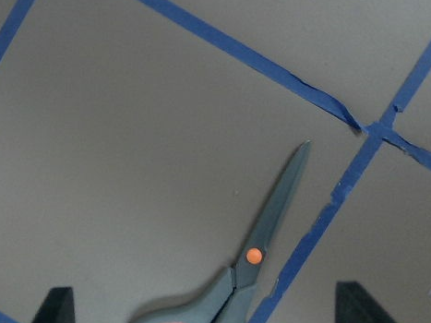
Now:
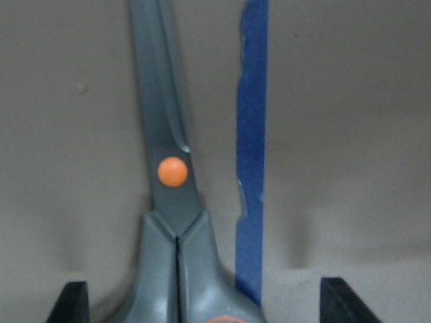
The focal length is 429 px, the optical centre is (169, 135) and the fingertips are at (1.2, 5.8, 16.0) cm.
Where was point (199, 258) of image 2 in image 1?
[240, 304]
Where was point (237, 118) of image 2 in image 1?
[294, 250]
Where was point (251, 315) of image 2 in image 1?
out of view
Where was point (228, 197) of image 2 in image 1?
[268, 284]
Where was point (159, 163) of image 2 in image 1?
[250, 248]
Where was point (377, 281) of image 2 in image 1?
out of view
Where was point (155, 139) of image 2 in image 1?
[256, 237]
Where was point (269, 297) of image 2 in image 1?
out of view
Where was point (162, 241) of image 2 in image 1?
[229, 284]
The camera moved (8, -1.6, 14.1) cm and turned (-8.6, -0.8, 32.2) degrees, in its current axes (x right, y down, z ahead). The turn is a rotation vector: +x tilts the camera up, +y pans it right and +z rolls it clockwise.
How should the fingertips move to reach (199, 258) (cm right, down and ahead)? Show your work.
Match in image 1: (240, 304)
Lens distortion: small
With the camera's turn undone = (240, 304) rotated by (8.6, 0.8, -32.2) degrees = (302, 175)
Parallax in x = 302 - 199 = 103 px
Pixels from centre = 302 - 169 = 133 px
Depth = (focal length × move right - pixels from centre × move ahead) / parallax = (429 × 8 - 133 × 14.1) / 103 = (3432 - 1875.3) / 103 = 1556.7 / 103 = 15.1 cm
Right of the camera = (x - centre x) × depth / focal length = (199 - 169) × 15.1 / 429 = 1.1 cm
Down from the camera = (y - centre y) × depth / focal length = (258 - 135) × 15.1 / 429 = 4.3 cm
From the fingertips = (right, down, depth) - fingertips = (1.1, 4.3, 15.1) - (1.2, 5.8, 16.0) = (-0.1, -1.5, -0.9) cm
Between the fingers? maybe
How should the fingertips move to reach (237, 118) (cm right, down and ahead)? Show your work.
Match in image 1: (294, 250)
Lens distortion: small
With the camera's turn undone = (294, 250) rotated by (8.6, 0.8, -32.2) degrees = (322, 103)
Parallax in x = 322 - 237 = 85 px
Pixels from centre = 322 - 169 = 153 px
Depth = (focal length × move right - pixels from centre × move ahead) / parallax = (429 × 8 - 153 × 14.1) / 85 = (3432 - 2157.3) / 85 = 1274.7 / 85 = 15.0 cm
Right of the camera = (x - centre x) × depth / focal length = (237 - 169) × 15.0 / 429 = 2.4 cm
Down from the camera = (y - centre y) × depth / focal length = (118 - 135) × 15.0 / 429 = -0.6 cm
From the fingertips = (right, down, depth) - fingertips = (2.4, -0.6, 15.0) - (1.2, 5.8, 16.0) = (1.2, -6.4, -1.0) cm
Between the fingers? no
